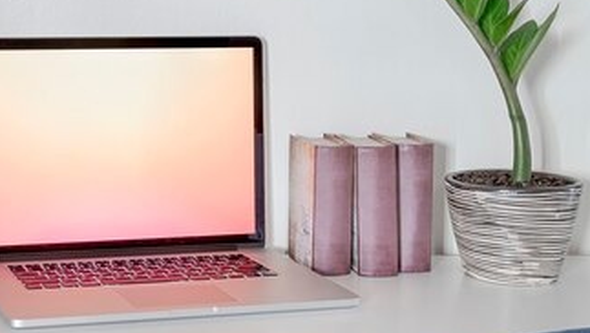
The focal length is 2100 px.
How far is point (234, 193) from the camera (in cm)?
241.1
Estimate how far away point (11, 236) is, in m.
2.35
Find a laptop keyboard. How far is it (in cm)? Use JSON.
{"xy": [137, 271], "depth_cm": 227.4}
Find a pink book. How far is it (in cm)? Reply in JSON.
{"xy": [375, 205], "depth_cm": 231.6}
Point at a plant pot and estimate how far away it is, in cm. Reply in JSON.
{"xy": [514, 225], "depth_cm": 227.1}
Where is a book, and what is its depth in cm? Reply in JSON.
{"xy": [320, 204], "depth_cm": 232.0}
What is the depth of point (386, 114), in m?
2.45
